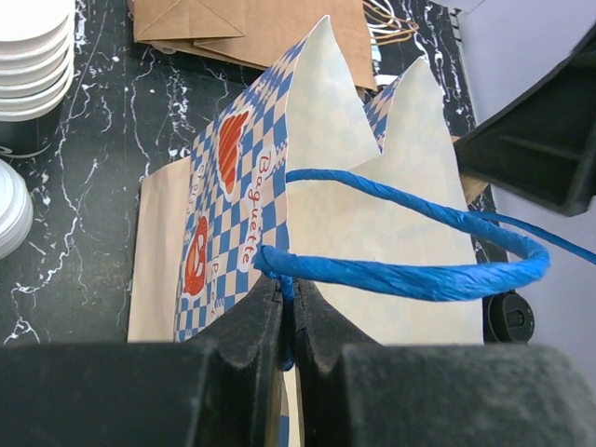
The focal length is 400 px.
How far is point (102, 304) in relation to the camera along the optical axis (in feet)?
1.20

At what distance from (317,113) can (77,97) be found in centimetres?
31.2

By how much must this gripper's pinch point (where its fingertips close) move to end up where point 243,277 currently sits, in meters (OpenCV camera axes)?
(-0.017, 0.002, 0.009)

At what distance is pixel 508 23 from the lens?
0.74m

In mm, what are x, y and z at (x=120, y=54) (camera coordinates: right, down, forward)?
(-193, -184, 434)

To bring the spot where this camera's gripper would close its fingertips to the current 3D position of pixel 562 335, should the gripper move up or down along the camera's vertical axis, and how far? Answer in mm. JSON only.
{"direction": "down", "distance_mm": 160}

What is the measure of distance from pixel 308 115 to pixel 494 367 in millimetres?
183

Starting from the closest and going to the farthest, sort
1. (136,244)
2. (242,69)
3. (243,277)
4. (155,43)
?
1. (243,277)
2. (136,244)
3. (155,43)
4. (242,69)

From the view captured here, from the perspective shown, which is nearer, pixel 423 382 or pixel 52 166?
pixel 423 382

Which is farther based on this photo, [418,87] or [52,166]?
[52,166]

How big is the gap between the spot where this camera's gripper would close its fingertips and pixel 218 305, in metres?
0.04

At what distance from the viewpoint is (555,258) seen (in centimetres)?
64.5

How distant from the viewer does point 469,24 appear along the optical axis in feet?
2.66

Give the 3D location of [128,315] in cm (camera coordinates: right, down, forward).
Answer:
(-15.9, 8.6, 37.2)

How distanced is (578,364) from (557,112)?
60.7 cm

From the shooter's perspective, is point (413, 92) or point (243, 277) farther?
point (413, 92)

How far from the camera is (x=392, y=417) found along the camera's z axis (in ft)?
0.10

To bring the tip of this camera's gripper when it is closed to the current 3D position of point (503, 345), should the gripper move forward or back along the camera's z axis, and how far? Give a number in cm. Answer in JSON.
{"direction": "back", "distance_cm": 11.6}

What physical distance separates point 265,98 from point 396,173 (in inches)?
3.19

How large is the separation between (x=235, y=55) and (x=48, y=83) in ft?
0.79

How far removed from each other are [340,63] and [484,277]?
15.6 centimetres

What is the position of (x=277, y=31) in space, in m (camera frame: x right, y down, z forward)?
(-0.025, -0.238, 0.497)

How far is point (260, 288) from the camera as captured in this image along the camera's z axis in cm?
11.6

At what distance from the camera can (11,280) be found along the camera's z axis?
0.33m

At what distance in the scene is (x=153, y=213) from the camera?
0.39m

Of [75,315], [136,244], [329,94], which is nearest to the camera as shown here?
[329,94]

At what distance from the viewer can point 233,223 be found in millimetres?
180
